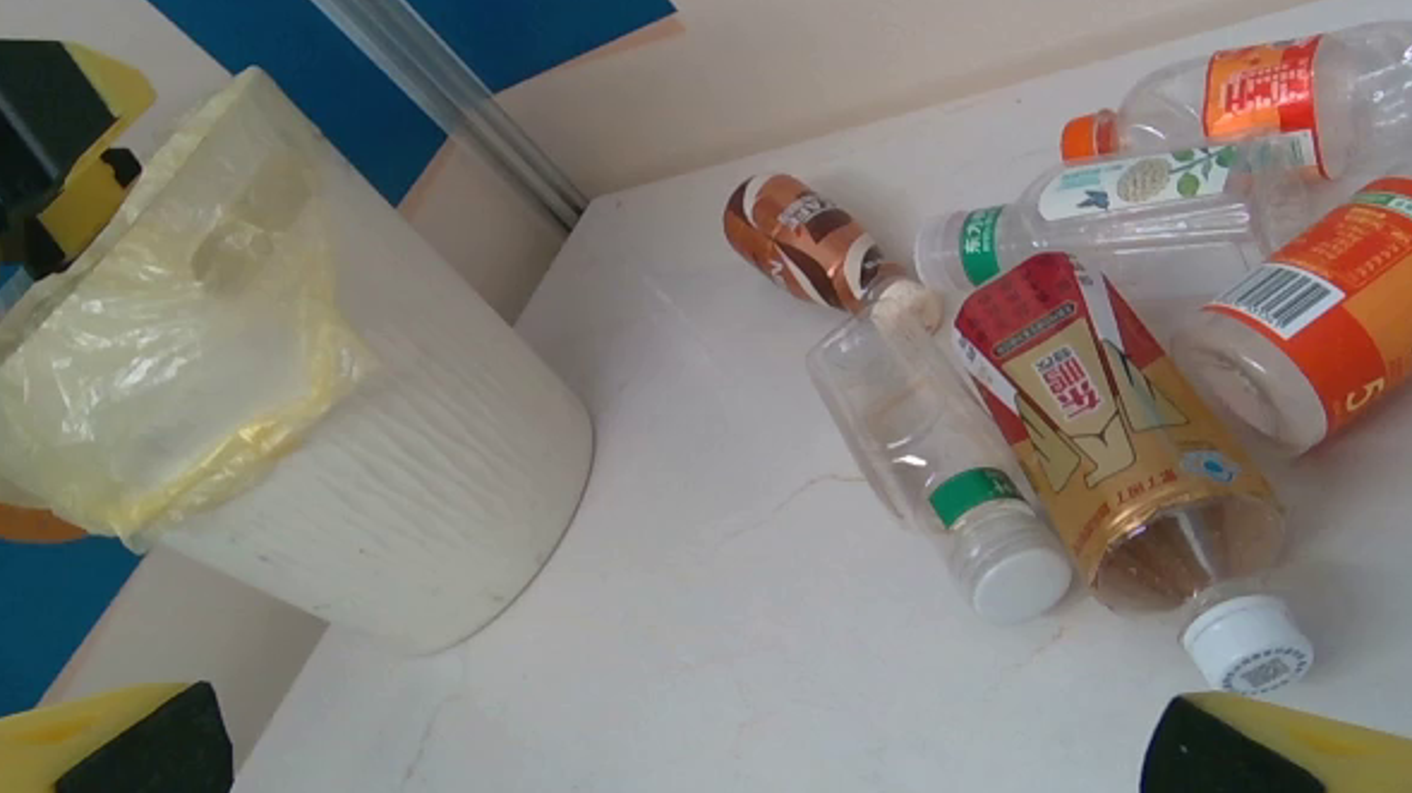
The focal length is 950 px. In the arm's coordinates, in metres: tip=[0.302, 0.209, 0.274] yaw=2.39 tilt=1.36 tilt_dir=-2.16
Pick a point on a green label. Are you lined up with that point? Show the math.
Green label: at (976, 485)
Spot straight below the gripper: below the picture
Gap right in the picture ≈ -0.017 m
Gap up in the picture ≈ 0.199 m
Picture right, in the arm's axes = (cos(yaw), sin(yaw)) = (cos(2.39), sin(2.39)) = (-0.731, 0.683)
Picture up, in the arm's axes = (-sin(yaw), cos(yaw)) = (-0.683, -0.731)
Move = gap right × picture right + gap up × picture up = -0.017 × (-0.731, 0.683) + 0.199 × (-0.683, -0.731) = (-0.123, -0.157) m
Target = tip + move = (0.302, 0.209) + (-0.123, -0.157) = (0.179, 0.052) m
Length of the move = √((-0.123)² + (-0.157)²) = 0.199 m
Lined up (within 0.02 m)? 0.199 ≥ 0.02, so no
